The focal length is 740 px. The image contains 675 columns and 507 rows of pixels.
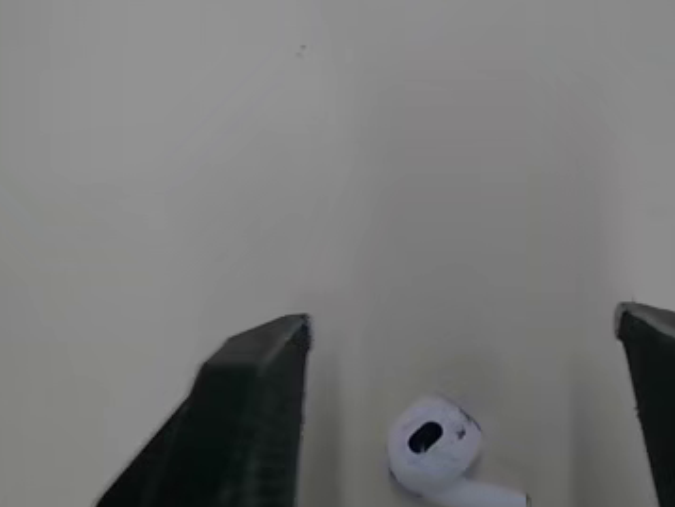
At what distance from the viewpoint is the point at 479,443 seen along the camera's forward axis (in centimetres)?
12.6

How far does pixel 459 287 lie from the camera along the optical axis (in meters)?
0.131

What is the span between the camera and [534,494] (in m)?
0.126

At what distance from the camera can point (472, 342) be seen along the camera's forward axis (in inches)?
5.09

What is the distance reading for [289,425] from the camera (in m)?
0.101

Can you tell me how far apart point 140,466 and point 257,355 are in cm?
1.8

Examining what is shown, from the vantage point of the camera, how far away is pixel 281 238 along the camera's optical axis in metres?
0.132

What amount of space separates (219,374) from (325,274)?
5.5cm

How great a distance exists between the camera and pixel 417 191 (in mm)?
133

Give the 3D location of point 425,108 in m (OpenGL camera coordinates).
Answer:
(0.016, 0.026, -0.133)

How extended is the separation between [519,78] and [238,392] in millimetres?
84

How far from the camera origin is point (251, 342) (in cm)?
9.9

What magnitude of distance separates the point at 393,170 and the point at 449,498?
0.059m

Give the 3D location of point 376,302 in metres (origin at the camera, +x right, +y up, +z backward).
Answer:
(0.007, -0.009, -0.131)
